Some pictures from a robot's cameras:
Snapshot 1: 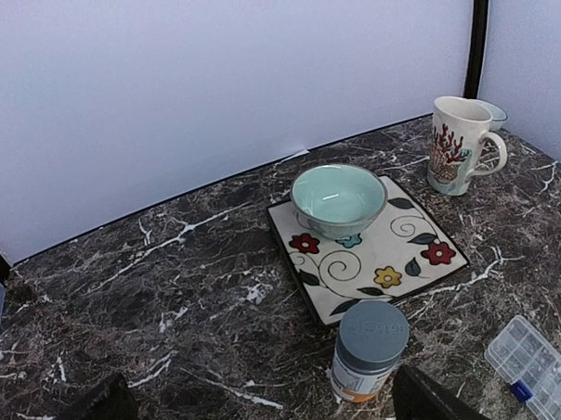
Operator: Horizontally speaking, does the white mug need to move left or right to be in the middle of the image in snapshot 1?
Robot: left
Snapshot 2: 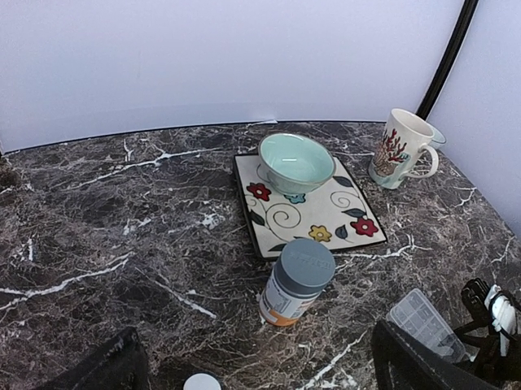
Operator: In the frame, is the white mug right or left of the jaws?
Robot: right
